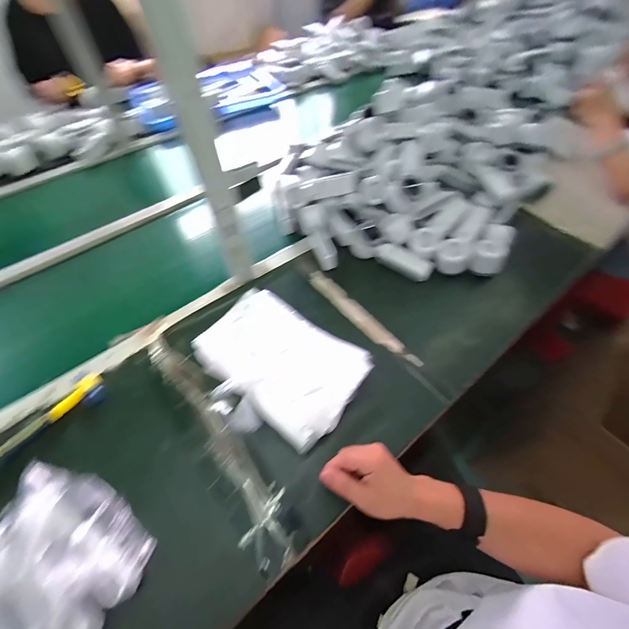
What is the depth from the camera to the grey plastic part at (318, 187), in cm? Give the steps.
Opposite edges: (290, 195), (357, 178)
True size across the line of sight ~ 15.3 cm
Size in pixels = sqrt((357 - 290)**2 + (195 - 178)**2) = 69 px
Focal length ~ 310 px
Distance = focal length * true size / size in pixels = 310 * 15.3 / 69 = 68.7 cm
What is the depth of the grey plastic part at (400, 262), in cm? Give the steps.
Opposite edges: (376, 247), (430, 276)
True size across the line of sight ~ 12.7 cm
Size in pixels = sqrt((430 - 376)**2 + (276 - 247)**2) = 61 px
Distance = focal length * true size / size in pixels = 310 * 12.7 / 61 = 64.5 cm
